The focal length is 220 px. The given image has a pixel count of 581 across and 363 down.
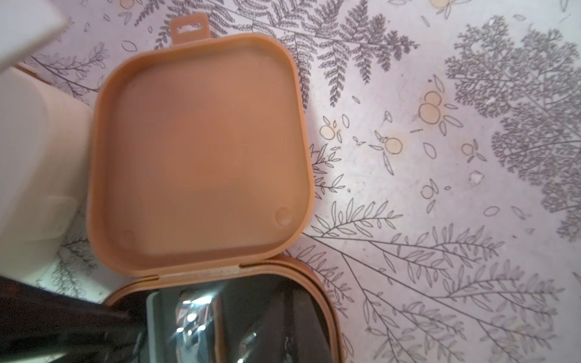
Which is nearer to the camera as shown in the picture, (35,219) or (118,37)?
(35,219)

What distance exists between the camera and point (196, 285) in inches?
3.86

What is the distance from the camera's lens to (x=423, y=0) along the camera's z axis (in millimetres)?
121

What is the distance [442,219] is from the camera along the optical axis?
109 millimetres

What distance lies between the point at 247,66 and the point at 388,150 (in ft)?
0.279

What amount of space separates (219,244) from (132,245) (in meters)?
0.045

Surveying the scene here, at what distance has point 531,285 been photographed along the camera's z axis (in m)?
0.104

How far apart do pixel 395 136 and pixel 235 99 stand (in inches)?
3.37

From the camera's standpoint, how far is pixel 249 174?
11.2cm

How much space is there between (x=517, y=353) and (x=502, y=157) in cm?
8.4

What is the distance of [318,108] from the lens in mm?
117

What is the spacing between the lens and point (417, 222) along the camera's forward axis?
0.358 feet

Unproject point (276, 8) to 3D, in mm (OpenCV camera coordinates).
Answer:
(-8, -91, 124)

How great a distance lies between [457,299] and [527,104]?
0.320 feet

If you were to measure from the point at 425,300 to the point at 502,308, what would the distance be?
0.034 meters

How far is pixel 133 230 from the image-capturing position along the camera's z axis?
111mm

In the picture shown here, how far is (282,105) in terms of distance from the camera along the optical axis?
0.382ft

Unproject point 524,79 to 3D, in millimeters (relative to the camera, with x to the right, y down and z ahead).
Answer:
(119, -48, 114)

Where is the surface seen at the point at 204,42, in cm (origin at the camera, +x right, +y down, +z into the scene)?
(-4.7, -7.0, 11.8)

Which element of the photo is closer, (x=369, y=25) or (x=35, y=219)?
(x=35, y=219)
